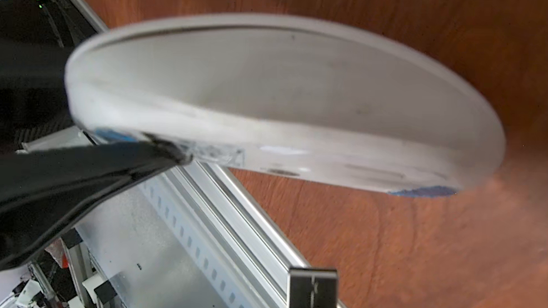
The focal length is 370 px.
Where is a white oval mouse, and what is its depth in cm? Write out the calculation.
Position in the image: (279, 95)
Edges: (69, 58), (503, 132)
Span in pixels = sqrt((503 - 69)**2 + (132 - 58)**2) = 440 px
True span ~ 9.9 cm
Distance = focal length * true span / span in pixels = 370 * 9.9 / 440 = 8.3 cm
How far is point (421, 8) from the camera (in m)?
0.113
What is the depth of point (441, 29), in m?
0.111
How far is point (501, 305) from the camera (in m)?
0.135
